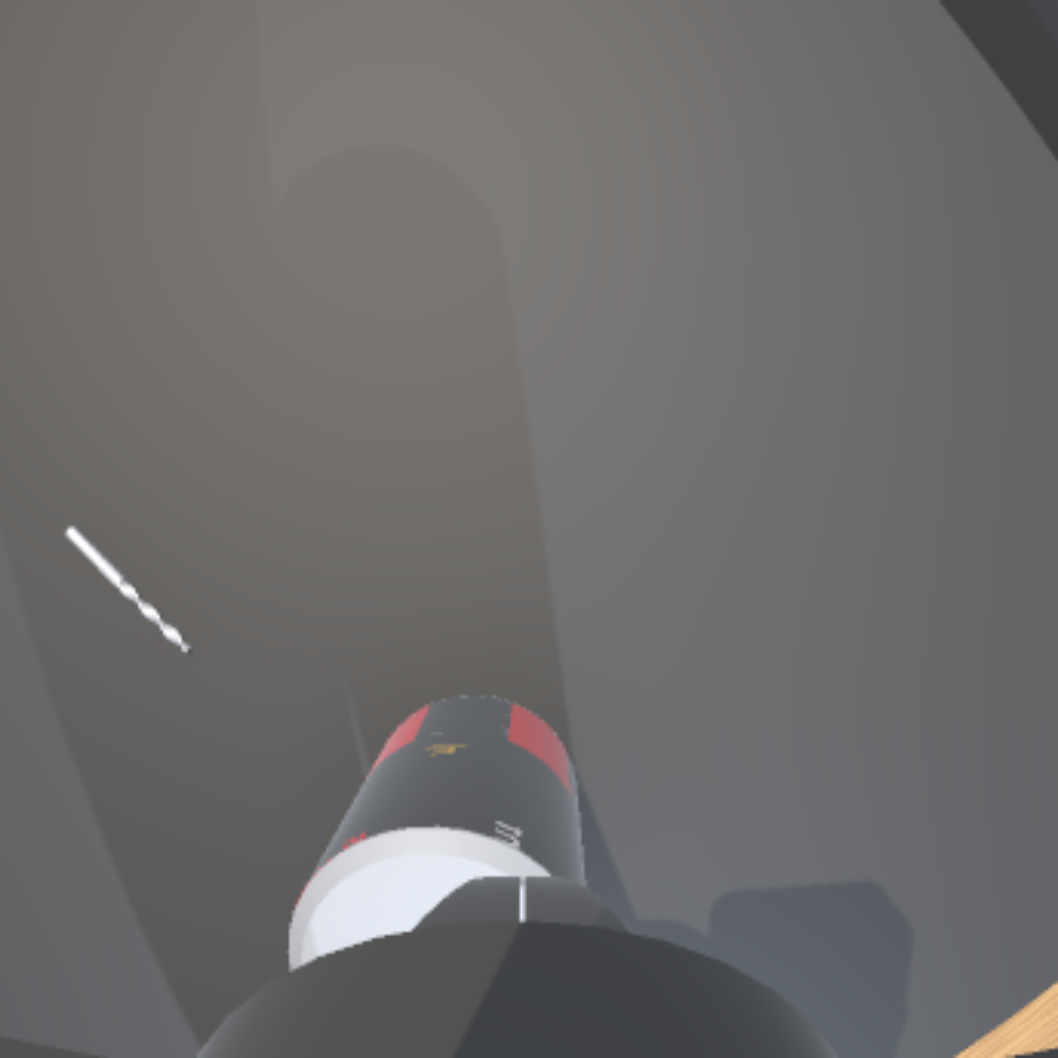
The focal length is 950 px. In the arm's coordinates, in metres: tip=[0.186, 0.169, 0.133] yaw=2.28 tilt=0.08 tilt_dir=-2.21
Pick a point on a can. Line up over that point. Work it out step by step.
Can: pixel (444, 822)
Spot straight below the gripper: (535, 658)
Gap right in the picture: about -0.016 m
Gap up in the picture: about -0.011 m
Picture right, in the arm's axes = (cos(yaw), sin(yaw)) = (cos(2.28), sin(2.28)) = (-0.651, 0.759)
Picture up, in the arm's axes = (-sin(yaw), cos(yaw)) = (-0.759, -0.651)
Move = gap right * picture right + gap up * picture up = -0.016 * (-0.651, 0.759) + (-0.011) * (-0.759, -0.651) = (0.019, -0.005) m
Goal = tip + move = (0.186, 0.169) + (0.019, -0.005) = (0.205, 0.164) m
Length of the move = sqrt(0.019^2 + (-0.005)^2) = 0.01965 m
Lined up before the move (within 0.02 m)? 0.01965 < 0.02, so yes
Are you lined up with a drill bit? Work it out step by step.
Drill bit: pixel (124, 585)
Spot straight below the gripper: (535, 658)
Gap right in the picture: about -0.138 m
Gap up in the picture: about 0.021 m
Picture right, in the arm's axes = (cos(yaw), sin(yaw)) = (cos(2.28), sin(2.28)) = (-0.651, 0.759)
Picture up, in the arm's axes = (-sin(yaw), cos(yaw)) = (-0.759, -0.651)
Move = gap right * picture right + gap up * picture up = -0.138 * (-0.651, 0.759) + 0.021 * (-0.759, -0.651) = (0.074, -0.118) m
Goal = tip + move = (0.186, 0.169) + (0.074, -0.118) = (0.260, 0.051) m
Length of the move = sqrt(0.074^2 + (-0.118)^2) = 0.139 m
Lined up (within 0.02 m)? 0.139 >= 0.02, so no
